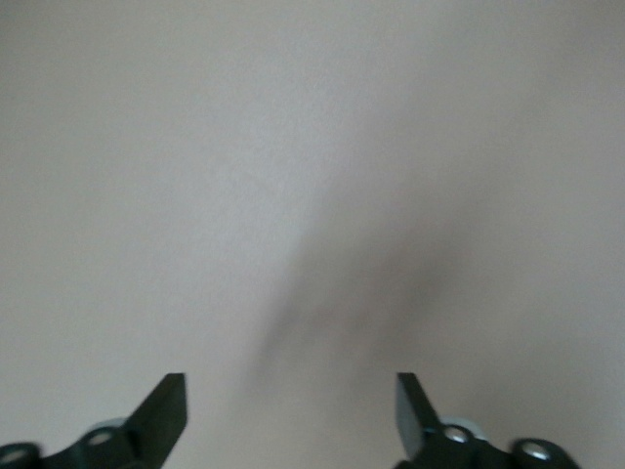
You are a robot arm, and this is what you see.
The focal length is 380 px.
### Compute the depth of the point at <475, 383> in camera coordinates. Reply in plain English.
The point at <475, 383> has a depth from the camera of 315 mm.

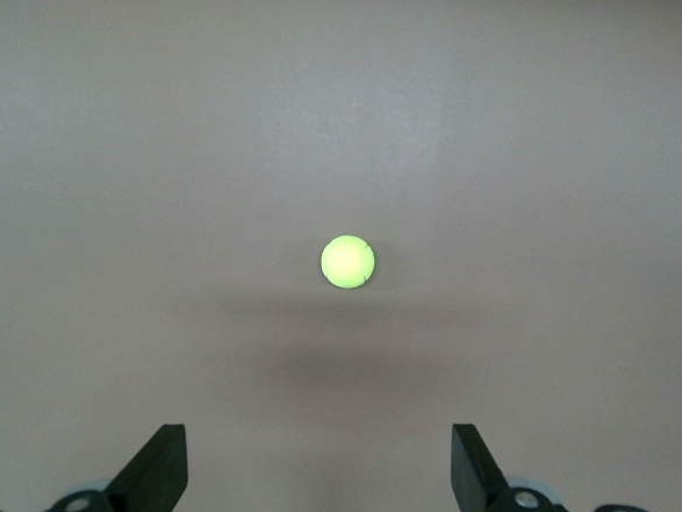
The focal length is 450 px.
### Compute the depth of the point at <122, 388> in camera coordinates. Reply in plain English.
The point at <122, 388> has a depth from the camera of 632 mm.

